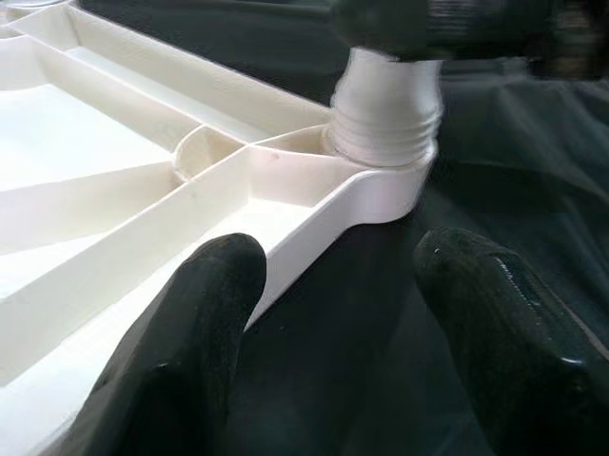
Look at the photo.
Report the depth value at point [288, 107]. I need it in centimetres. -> The distance between the lens and point [288, 107] is 21.6 cm.
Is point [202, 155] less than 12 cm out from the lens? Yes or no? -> no
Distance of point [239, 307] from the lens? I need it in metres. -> Point [239, 307] has a depth from the camera of 0.083 m.
